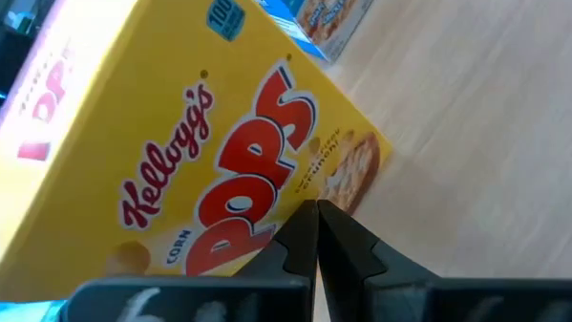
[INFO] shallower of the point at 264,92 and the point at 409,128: The point at 264,92
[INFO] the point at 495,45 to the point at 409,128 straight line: 5.0 cm
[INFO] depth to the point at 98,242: 6.7 cm
